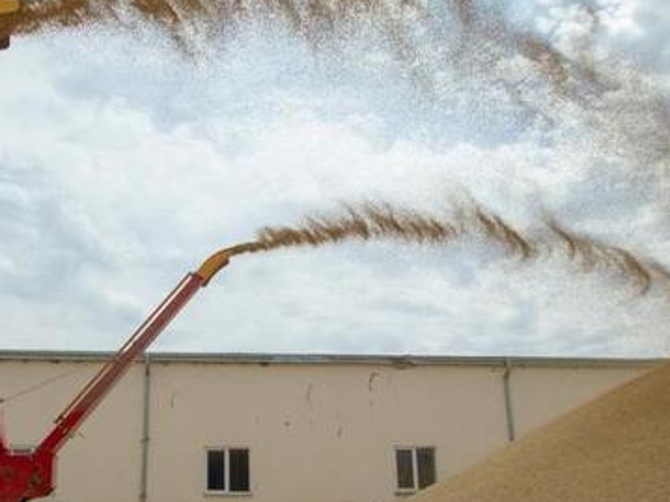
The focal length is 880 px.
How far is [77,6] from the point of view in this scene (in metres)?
7.22

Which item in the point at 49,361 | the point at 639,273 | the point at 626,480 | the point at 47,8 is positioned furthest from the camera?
the point at 49,361

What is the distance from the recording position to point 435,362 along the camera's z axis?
22697mm

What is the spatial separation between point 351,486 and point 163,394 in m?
5.04

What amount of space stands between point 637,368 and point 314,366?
9.22 meters

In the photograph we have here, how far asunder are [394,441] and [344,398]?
5.29ft

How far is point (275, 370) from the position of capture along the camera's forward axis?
21.5 metres

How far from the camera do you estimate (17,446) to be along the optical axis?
20009 millimetres

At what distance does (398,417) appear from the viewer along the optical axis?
2207 centimetres

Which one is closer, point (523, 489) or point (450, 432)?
point (523, 489)

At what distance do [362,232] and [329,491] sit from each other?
11.2 meters

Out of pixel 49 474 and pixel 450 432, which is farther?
pixel 450 432

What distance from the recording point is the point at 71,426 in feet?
36.3

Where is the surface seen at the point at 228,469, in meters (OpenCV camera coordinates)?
(-2.55, 5.21, 20.72)

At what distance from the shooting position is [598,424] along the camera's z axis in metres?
10.7

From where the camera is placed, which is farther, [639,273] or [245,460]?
[245,460]

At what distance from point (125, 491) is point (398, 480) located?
6.60 m

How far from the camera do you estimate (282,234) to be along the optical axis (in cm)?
1206

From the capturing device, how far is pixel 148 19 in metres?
7.53

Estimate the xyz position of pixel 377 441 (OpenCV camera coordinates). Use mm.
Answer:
(1005, 4661, 21742)

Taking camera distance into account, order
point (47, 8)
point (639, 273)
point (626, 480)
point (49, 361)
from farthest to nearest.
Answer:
point (49, 361) → point (639, 273) → point (626, 480) → point (47, 8)

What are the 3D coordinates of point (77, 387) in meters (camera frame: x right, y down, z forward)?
(-6.15, 3.26, 20.33)

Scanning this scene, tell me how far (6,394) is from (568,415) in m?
13.5
